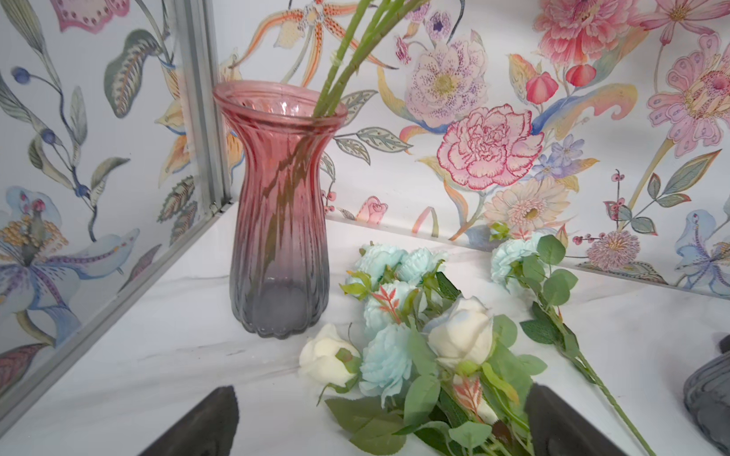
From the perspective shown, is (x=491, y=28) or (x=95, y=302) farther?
(x=491, y=28)

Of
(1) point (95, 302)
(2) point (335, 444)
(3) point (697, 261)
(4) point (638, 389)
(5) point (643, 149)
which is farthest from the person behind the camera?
(3) point (697, 261)

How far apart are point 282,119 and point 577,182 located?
0.486 m

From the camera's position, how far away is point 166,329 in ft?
1.003

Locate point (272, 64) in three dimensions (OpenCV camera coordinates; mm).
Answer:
(-134, -225, 457)

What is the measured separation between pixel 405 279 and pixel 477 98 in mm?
279

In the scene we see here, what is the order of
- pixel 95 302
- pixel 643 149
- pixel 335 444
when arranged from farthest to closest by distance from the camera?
1. pixel 643 149
2. pixel 95 302
3. pixel 335 444

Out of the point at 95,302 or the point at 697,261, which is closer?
the point at 95,302

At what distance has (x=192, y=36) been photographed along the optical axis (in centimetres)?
42.6

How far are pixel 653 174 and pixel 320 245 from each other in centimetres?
54.0

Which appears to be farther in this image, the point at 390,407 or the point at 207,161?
the point at 207,161

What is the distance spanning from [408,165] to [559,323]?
305 millimetres

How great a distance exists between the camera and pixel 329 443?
0.242 meters

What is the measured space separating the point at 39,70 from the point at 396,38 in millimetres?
371

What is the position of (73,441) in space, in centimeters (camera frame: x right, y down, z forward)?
(-20.8, 14.4, 22.4)

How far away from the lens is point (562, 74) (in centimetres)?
40.9

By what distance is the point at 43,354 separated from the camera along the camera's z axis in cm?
31.6

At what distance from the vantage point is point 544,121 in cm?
43.9

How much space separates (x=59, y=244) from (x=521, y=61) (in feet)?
1.903

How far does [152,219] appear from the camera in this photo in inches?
17.07

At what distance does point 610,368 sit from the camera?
0.336 metres

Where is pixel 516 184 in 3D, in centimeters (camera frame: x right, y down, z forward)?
(25.5, -6.8, 48.8)

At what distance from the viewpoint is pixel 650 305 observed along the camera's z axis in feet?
1.460
